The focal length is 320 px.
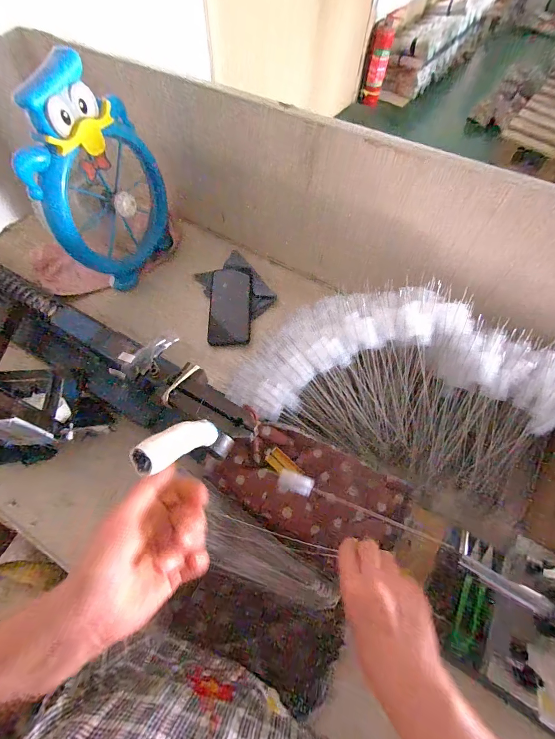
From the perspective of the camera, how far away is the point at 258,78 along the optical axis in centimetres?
163.9

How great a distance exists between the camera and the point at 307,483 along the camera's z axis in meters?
0.388

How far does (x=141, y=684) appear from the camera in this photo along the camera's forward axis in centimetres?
24.5

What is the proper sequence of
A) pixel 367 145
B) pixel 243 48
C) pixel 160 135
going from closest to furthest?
pixel 367 145 < pixel 160 135 < pixel 243 48

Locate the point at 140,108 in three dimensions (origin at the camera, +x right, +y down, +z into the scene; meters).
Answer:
(-0.235, -0.449, 0.559)

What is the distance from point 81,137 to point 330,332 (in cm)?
43.9

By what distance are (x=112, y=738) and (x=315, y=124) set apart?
0.630 metres

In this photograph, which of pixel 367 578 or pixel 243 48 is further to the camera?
pixel 243 48

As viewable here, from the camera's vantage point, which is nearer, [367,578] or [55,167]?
[367,578]

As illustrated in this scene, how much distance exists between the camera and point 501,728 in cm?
38.1

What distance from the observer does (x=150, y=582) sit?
0.807 feet

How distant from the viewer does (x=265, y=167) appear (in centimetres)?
54.8

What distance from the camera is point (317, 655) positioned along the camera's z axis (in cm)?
35.3

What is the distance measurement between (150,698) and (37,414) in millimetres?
326

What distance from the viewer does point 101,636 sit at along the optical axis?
0.726ft

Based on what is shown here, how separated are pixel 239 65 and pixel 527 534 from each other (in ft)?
6.639

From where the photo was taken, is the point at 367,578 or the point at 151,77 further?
the point at 151,77

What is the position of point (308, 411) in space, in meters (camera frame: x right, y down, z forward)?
(0.044, 0.059, 0.453)

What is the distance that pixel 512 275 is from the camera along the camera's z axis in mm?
446

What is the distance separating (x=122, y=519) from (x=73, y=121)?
0.513m

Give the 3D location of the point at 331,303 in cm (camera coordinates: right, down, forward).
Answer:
(7.4, -9.0, 44.7)

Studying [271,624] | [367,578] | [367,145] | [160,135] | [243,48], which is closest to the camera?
[367,578]

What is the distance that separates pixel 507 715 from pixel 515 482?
0.878 ft
